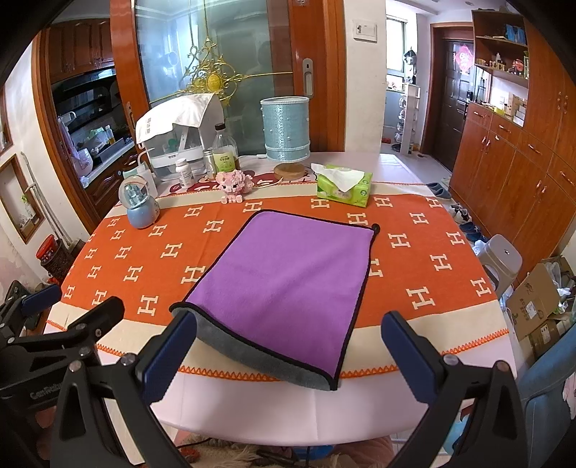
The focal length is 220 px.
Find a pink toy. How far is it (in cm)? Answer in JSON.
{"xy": [234, 182], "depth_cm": 55.7}
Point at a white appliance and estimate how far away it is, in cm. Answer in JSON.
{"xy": [175, 130], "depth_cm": 62.0}
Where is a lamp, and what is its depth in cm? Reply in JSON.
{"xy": [287, 132], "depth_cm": 54.1}
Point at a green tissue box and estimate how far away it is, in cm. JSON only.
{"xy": [356, 197], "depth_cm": 52.0}
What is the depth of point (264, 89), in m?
0.678
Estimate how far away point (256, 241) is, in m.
0.467
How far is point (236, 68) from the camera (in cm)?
60.2
